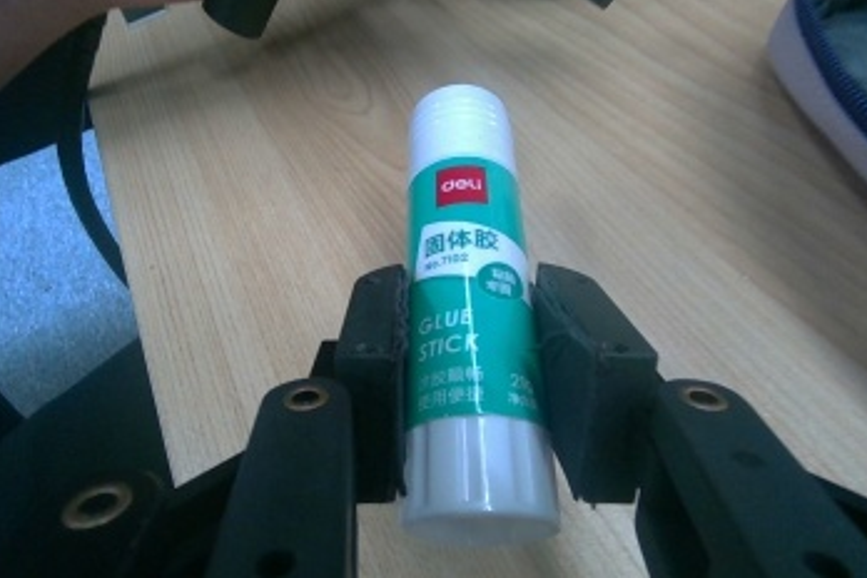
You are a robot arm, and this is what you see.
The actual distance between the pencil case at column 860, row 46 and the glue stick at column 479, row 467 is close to 185 mm.
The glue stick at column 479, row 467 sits 75 mm from the camera.
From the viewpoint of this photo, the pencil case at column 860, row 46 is 166 mm away.
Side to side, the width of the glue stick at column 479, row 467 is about 21 mm.
